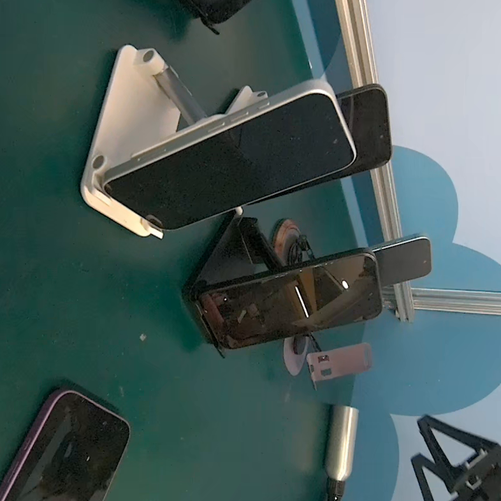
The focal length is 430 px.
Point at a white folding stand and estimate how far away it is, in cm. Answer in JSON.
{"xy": [139, 116], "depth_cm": 29.0}
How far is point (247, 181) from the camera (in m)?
0.267
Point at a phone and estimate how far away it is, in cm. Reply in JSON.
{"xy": [317, 294], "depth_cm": 34.0}
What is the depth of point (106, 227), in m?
0.281
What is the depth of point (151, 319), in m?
0.325
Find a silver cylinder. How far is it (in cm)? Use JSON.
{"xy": [343, 428], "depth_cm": 73.4}
